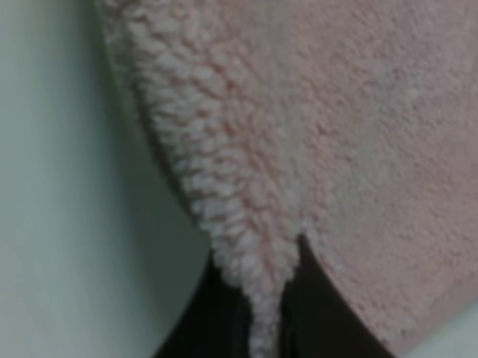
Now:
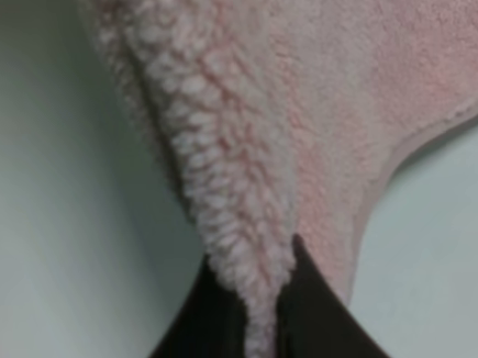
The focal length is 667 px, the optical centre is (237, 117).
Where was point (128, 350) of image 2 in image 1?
out of view
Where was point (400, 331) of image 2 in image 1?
out of view
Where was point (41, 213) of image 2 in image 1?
out of view
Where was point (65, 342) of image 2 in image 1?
out of view
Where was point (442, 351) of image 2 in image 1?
out of view
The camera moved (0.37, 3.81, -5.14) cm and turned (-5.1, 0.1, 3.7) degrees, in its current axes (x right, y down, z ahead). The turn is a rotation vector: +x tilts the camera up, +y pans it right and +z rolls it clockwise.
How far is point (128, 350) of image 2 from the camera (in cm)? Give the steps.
In image 1: out of view, so can't triangulate
Depth by eye: about 28.2 cm
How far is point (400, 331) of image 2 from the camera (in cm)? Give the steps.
In image 1: out of view, so can't triangulate
Depth by eye: about 30.7 cm
